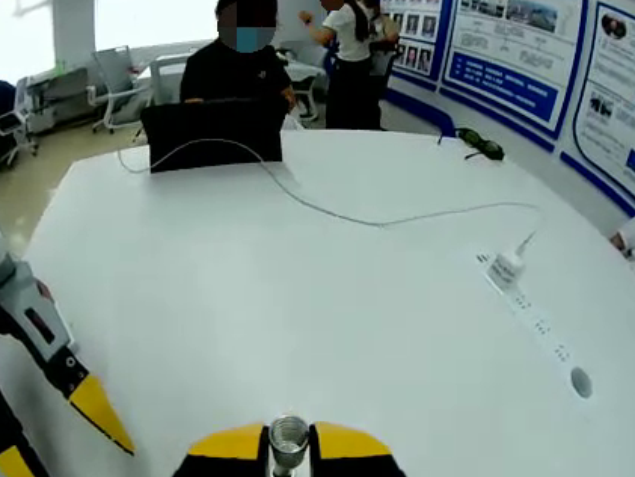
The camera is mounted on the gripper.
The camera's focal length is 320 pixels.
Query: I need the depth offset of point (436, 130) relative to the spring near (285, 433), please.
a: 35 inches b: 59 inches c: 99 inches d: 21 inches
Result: c
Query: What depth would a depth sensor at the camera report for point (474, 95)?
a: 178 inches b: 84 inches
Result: b
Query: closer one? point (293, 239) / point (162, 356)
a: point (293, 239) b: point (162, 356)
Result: b
